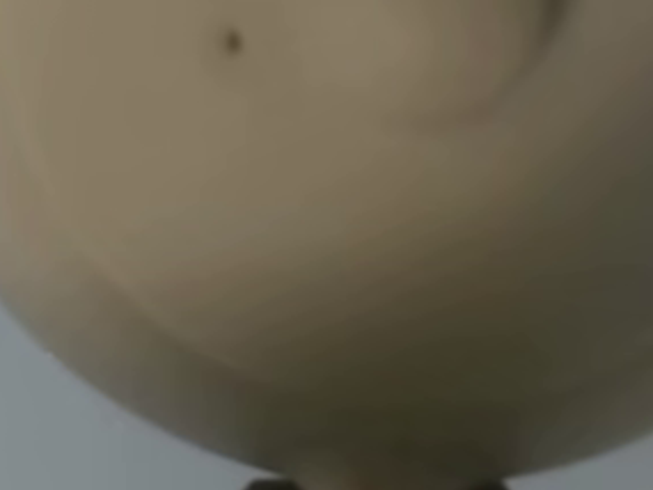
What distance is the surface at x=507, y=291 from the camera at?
Close to 4.3 inches.
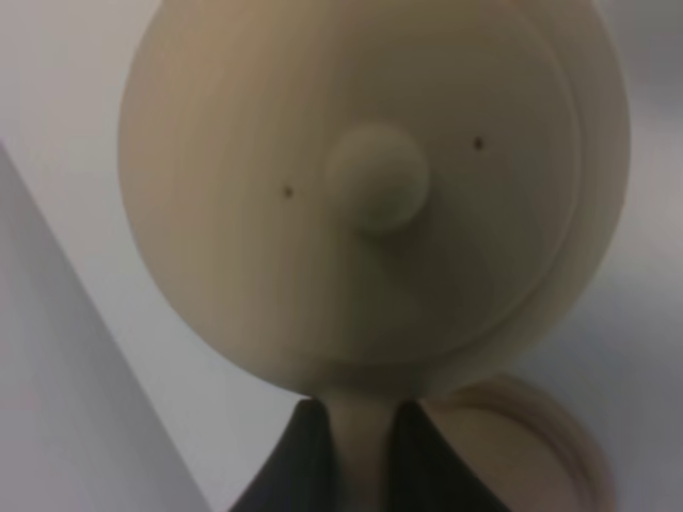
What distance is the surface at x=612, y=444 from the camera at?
Close to 8.2 inches.
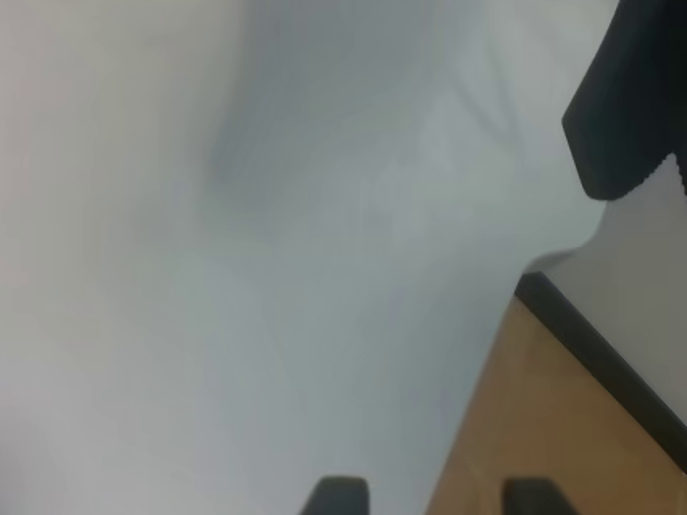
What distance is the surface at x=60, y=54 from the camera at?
Close to 9.9 inches.
